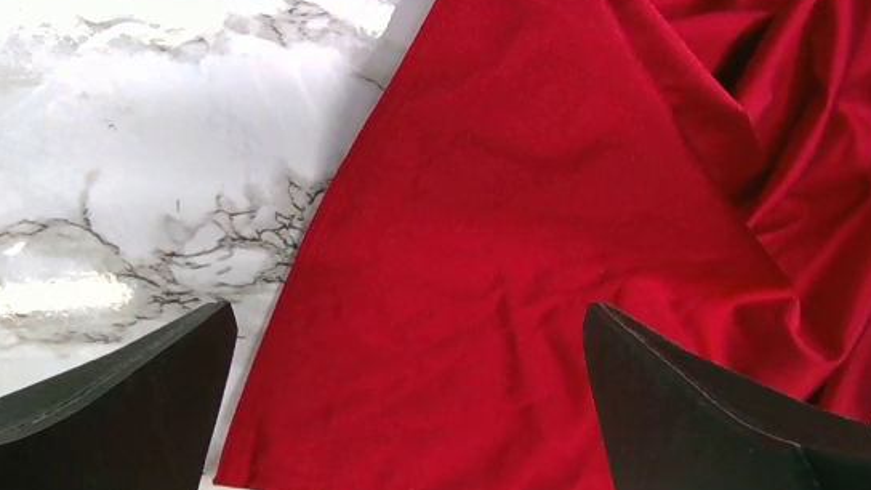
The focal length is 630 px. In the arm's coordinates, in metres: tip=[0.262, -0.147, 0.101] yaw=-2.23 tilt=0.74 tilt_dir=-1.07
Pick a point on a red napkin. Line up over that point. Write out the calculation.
Red napkin: pixel (676, 124)
Where the gripper would land: (336, 245)
Gap right in the image ≈ 0.132 m
Gap up in the image ≈ 0.042 m
Image right, in the arm's axes = (cos(yaw), sin(yaw)) = (cos(-2.23), sin(-2.23)) = (-0.612, -0.790)
Image up, in the arm's axes = (-sin(yaw), cos(yaw)) = (0.790, -0.612)
Move = gap right × image right + gap up × image up = 0.132 × (-0.612, -0.790) + 0.042 × (0.790, -0.612) = (-0.048, -0.130) m
Target = tip + move = (0.262, -0.147) + (-0.048, -0.130) = (0.214, -0.277) m
Length of the move = √((-0.048)² + (-0.130)²) = 0.139 m
Already lined up (within 0.02 m)? 0.139 ≥ 0.02, so no
